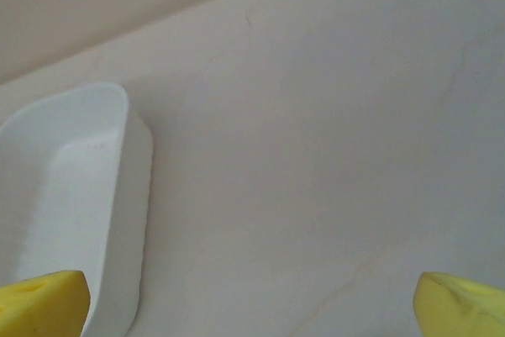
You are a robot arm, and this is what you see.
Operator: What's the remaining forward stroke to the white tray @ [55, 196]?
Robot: 9.0 inches.
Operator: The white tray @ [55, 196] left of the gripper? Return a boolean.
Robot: True
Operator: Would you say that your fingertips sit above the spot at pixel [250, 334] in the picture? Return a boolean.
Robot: True.
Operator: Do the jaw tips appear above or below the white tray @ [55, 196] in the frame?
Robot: Below.
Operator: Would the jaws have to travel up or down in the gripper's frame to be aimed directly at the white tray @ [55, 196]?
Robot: Down.
